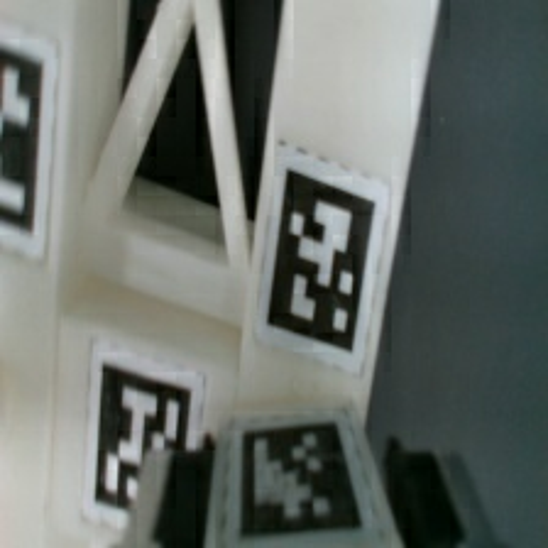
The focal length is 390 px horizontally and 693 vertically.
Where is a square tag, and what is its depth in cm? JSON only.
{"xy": [140, 404], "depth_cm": 9.1}
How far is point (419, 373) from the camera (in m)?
0.196
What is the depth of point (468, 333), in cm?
19.4
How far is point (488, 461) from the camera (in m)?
0.205
